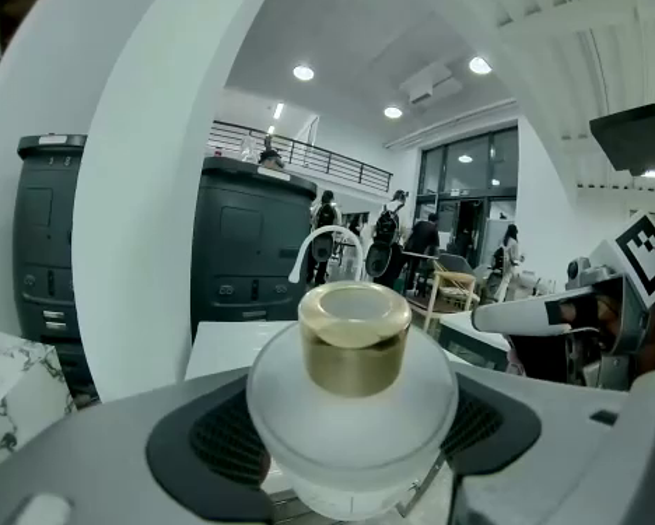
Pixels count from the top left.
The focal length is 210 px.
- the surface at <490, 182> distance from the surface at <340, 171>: 13.4 ft
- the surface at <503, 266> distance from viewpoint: 8.5 ft
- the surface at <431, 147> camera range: 18.3 ft
